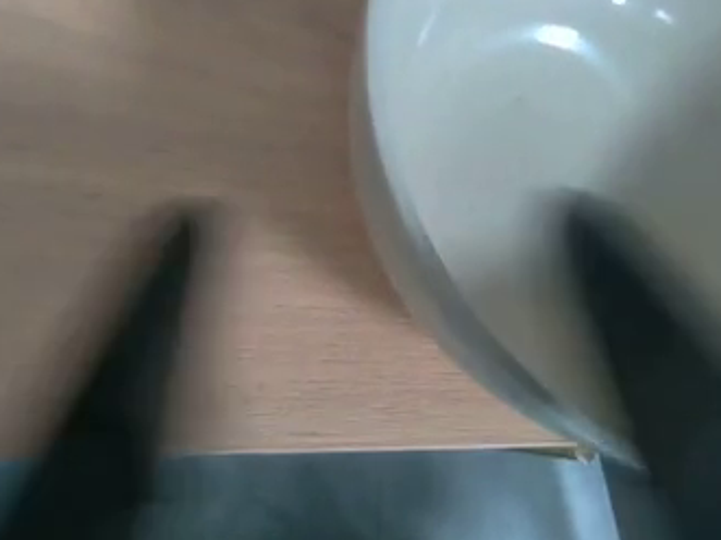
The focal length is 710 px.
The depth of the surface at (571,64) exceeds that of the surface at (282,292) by 0.025 m.
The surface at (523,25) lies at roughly 0.176 m from the camera.
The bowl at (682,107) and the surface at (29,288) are 0.161 m apart.
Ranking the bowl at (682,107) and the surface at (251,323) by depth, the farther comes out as the bowl at (682,107).
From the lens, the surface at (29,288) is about 0.141 m away.
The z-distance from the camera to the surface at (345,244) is 0.165 m.
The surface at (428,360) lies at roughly 0.165 m from the camera.
